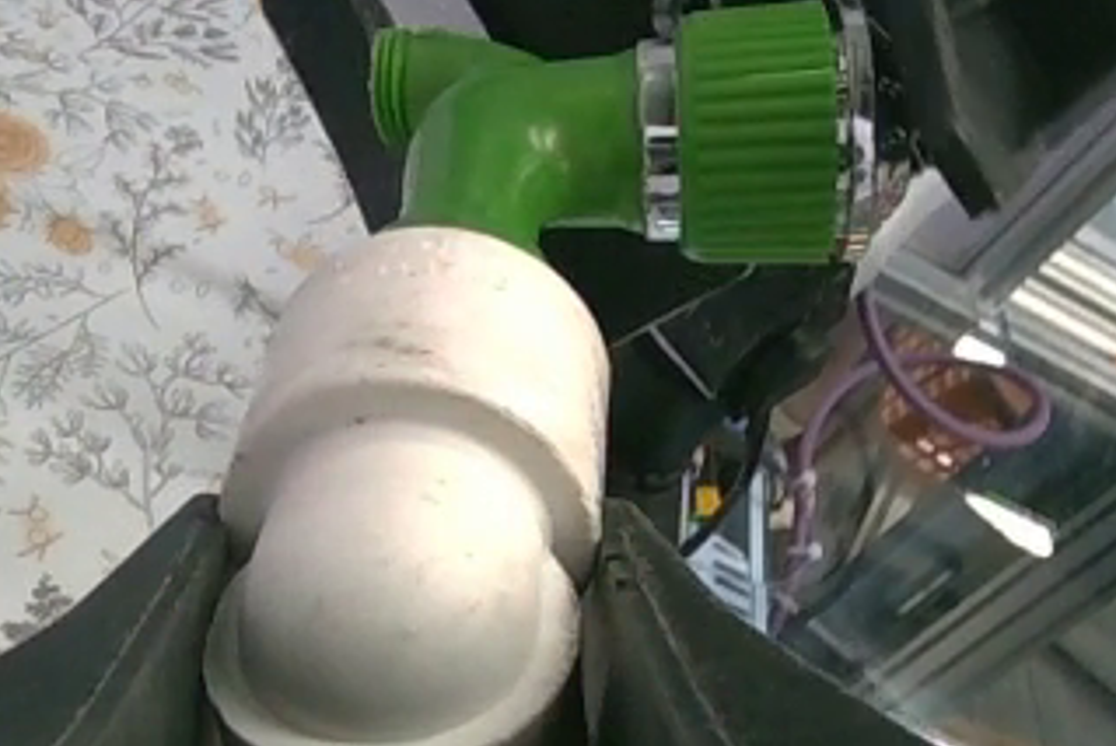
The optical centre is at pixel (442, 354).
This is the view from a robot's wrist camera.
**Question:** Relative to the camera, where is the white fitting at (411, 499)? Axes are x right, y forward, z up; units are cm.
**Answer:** -0.2, 11.5, -1.2

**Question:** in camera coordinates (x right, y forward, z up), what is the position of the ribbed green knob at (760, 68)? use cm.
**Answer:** 4.3, 18.0, 3.7

